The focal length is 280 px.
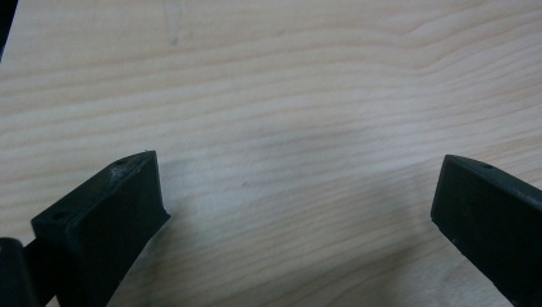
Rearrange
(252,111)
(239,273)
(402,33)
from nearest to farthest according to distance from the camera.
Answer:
1. (239,273)
2. (252,111)
3. (402,33)

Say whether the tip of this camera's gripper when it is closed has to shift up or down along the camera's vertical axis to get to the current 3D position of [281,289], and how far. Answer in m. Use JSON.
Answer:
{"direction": "down", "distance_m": 0.037}

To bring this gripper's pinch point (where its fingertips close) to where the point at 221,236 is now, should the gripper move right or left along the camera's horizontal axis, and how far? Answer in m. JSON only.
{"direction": "left", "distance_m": 0.027}

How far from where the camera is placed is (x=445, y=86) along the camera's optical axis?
0.433 ft

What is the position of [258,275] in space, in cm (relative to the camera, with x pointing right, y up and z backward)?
(-0.4, -4.0, -9.1)

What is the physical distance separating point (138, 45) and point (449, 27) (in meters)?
0.167

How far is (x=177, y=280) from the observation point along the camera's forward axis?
0.090m

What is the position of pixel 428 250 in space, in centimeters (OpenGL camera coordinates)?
(5.6, -3.4, -9.7)

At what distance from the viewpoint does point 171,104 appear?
0.122m

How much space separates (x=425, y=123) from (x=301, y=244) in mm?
77

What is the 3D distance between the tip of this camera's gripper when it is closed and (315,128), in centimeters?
2.1

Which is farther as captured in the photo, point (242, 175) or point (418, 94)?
point (418, 94)

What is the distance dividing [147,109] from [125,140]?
0.054 feet

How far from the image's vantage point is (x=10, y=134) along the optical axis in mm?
113

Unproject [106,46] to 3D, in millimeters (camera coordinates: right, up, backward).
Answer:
(-82, 54, -138)

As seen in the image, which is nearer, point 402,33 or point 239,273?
point 239,273

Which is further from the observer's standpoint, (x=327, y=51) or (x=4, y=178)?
(x=327, y=51)

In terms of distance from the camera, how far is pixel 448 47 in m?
0.145

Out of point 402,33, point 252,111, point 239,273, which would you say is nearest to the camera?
point 239,273

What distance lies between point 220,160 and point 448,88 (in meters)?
0.112

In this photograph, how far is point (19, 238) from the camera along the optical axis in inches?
3.53

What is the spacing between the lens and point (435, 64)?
139 mm

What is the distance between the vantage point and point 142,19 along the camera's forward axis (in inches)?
5.82

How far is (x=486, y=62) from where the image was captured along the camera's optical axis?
14.1 centimetres

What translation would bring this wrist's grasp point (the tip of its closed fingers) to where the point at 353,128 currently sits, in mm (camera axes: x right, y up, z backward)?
(26, 18, -6)

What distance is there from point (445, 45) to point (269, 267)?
14.3 centimetres

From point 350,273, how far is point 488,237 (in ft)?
0.135
